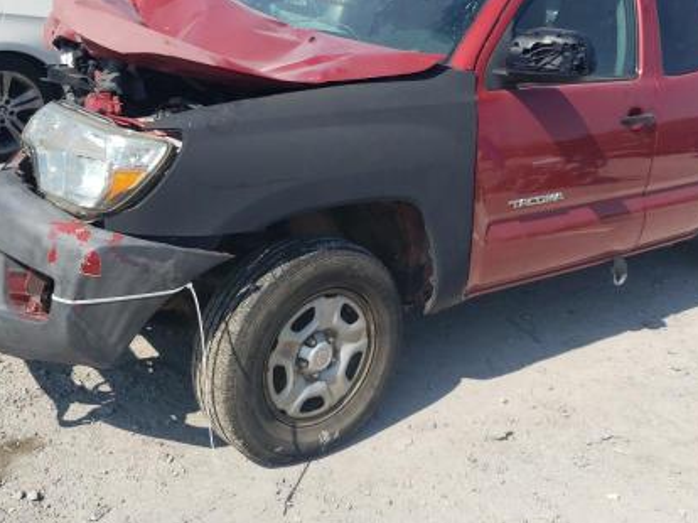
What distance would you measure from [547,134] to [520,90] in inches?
9.1

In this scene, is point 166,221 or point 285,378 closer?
point 166,221

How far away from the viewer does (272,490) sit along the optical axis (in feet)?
10.2

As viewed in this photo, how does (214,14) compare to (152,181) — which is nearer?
(152,181)

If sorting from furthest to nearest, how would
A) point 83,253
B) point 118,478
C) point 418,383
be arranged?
point 418,383 → point 118,478 → point 83,253

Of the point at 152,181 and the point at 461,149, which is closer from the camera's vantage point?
the point at 152,181

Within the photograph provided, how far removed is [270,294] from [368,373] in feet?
2.13

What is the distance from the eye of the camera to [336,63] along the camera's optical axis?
9.90 ft

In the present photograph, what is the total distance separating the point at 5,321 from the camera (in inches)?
110

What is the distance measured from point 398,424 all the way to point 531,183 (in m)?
1.11

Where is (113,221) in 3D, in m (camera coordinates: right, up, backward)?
(-0.69, 0.12, -2.64)

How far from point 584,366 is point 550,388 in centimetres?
33

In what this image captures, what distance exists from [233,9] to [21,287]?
4.05 feet

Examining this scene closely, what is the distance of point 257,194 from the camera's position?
2.78 m

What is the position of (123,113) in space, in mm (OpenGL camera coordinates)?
(-736, 484, -2921)

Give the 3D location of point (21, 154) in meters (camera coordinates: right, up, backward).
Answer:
(-1.18, 0.39, -3.24)

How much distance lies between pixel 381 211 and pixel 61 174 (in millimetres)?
1166

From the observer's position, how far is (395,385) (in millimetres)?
3874

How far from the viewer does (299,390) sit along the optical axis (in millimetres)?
3197

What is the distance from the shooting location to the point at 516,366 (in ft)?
13.6

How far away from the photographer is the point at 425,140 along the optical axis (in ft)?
10.3

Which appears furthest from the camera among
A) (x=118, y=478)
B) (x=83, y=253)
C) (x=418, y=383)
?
(x=418, y=383)

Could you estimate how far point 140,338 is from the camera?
400 centimetres
